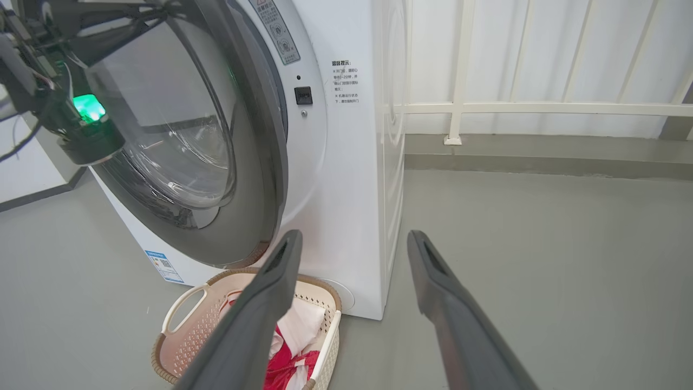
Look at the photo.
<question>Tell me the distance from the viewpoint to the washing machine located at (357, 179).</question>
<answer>Around 15.0 inches</answer>
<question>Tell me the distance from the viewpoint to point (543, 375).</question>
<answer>Around 18.3 inches</answer>
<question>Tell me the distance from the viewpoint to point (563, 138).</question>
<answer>Around 44.4 inches</answer>
